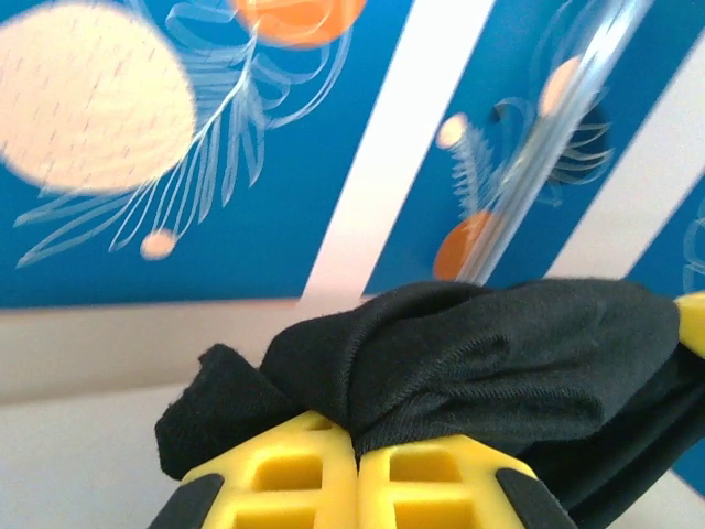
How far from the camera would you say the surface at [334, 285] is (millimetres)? 699
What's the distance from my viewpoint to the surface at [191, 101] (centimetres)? 43
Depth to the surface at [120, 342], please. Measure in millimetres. 532
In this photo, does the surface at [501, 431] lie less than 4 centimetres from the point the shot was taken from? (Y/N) N
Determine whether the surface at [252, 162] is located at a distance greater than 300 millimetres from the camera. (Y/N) Y
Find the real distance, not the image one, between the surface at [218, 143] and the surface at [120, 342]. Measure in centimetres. 28
